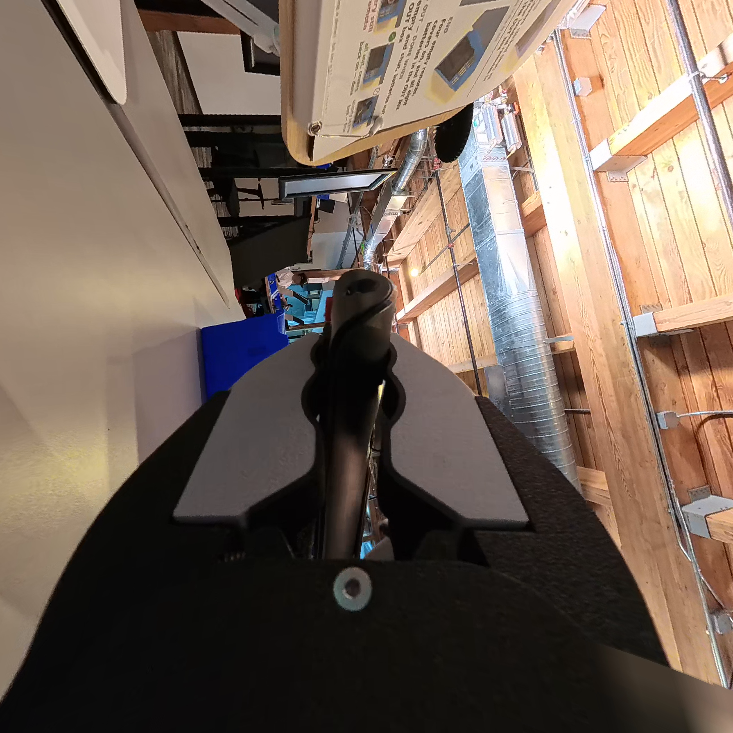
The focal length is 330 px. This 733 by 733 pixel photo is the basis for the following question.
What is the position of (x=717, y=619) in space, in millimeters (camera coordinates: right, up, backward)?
(2187, -1577, -2195)

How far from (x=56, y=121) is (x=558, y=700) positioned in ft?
0.867

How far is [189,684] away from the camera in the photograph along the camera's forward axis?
1.60 inches

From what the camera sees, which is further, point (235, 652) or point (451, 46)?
point (451, 46)

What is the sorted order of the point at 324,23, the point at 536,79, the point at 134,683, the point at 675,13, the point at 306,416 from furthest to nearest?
the point at 536,79, the point at 675,13, the point at 324,23, the point at 306,416, the point at 134,683

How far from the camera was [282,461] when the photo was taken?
7.3 cm

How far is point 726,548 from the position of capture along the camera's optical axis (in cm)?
228.4

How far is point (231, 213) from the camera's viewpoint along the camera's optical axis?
9.461 feet

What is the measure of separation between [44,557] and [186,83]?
18.913 ft

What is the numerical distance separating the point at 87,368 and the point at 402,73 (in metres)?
0.319

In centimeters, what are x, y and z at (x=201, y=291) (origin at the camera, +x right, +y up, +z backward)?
(-21.9, 9.9, -42.3)

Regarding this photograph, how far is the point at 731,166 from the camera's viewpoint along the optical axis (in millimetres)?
1951

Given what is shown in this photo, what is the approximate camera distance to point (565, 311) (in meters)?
3.285

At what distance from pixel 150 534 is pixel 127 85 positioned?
350 millimetres

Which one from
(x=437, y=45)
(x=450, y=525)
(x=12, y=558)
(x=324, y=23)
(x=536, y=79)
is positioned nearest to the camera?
(x=450, y=525)

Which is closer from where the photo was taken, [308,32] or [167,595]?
[167,595]

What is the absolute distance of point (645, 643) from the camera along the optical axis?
0.051m

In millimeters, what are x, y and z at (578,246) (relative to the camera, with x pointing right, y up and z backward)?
(1480, 849, -2352)

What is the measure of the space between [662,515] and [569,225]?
79.91 inches

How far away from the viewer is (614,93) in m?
2.479

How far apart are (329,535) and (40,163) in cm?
20.6

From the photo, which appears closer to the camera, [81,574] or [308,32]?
[81,574]

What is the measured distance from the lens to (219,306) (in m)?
0.545
